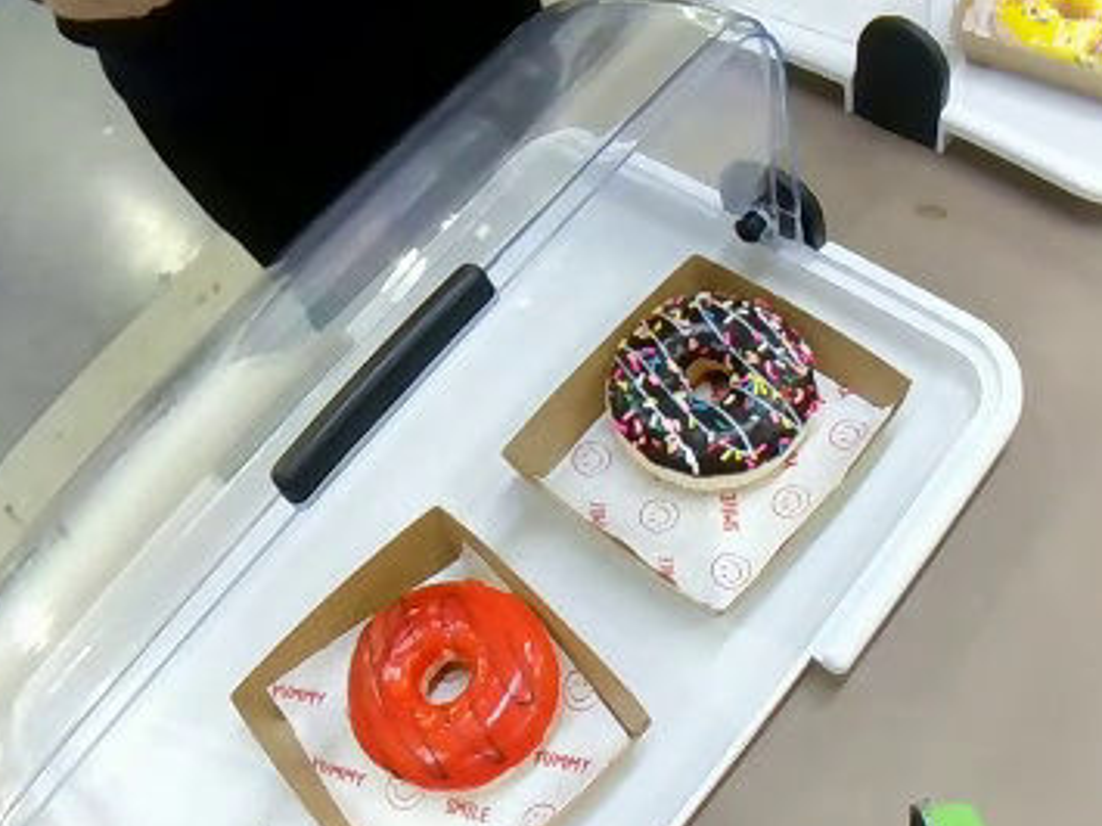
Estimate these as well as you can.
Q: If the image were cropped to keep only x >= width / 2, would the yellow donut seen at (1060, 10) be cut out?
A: No
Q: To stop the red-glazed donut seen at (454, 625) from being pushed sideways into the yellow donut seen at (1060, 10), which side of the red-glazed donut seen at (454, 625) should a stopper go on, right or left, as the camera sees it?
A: Right
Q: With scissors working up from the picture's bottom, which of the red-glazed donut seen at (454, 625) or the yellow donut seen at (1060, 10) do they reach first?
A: The red-glazed donut
